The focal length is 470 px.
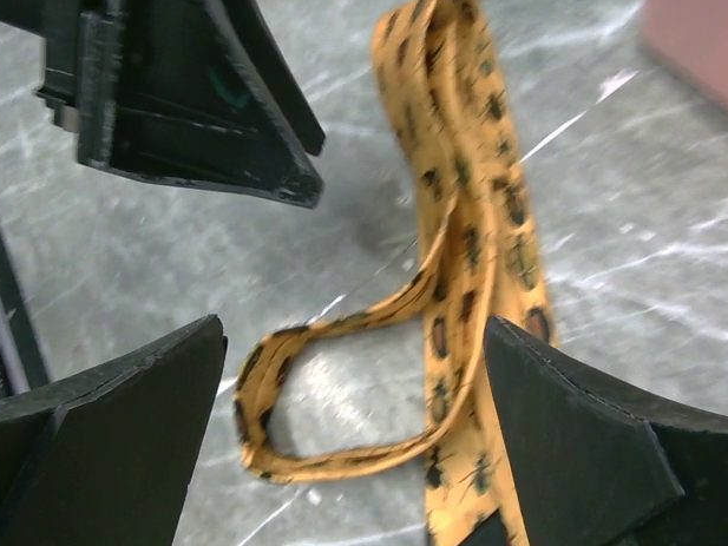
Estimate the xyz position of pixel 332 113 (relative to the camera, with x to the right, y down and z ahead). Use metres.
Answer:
(-0.022, -0.112, 0.325)

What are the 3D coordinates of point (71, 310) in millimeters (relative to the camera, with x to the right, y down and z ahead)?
(-220, 28, 348)

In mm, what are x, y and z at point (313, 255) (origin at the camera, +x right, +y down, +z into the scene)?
(-33, -11, 300)

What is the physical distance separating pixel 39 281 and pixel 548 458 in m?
0.40

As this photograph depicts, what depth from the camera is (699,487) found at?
2.07 inches

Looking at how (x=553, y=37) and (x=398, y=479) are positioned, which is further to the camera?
(x=553, y=37)

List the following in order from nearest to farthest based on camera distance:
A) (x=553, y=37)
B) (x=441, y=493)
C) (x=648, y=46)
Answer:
(x=441, y=493), (x=648, y=46), (x=553, y=37)

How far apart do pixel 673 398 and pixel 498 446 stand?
8.8 cm

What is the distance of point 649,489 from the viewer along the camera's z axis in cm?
6.1

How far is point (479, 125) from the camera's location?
27.8 centimetres

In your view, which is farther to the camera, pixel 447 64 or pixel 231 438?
pixel 231 438

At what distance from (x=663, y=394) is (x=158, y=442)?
0.23 metres

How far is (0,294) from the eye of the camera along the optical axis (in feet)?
1.23

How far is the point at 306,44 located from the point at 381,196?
0.478ft

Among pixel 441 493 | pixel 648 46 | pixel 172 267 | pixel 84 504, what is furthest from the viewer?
pixel 172 267

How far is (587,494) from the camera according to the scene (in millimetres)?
79

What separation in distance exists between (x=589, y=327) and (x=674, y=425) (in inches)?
7.59

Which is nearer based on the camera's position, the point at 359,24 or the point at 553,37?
the point at 553,37

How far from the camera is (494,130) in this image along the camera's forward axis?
278 millimetres

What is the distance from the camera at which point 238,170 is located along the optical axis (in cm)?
17.9

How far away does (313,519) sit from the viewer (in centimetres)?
25.7

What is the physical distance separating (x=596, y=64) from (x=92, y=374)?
0.31m

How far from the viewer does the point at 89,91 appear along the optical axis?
0.14 metres
